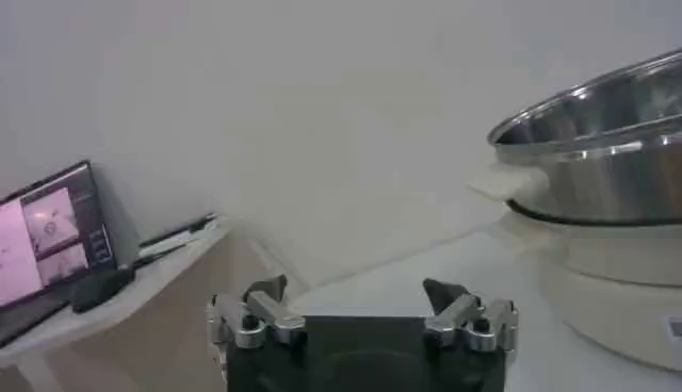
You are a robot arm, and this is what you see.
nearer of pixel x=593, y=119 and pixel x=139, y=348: Pixel x=593, y=119
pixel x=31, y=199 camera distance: 80.2 centimetres
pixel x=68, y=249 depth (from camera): 77.5 centimetres
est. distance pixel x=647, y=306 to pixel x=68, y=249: 98.3 centimetres
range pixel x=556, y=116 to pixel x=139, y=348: 102.7 centimetres
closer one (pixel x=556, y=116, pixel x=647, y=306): Pixel x=647, y=306
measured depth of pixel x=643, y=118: 42.7 centimetres
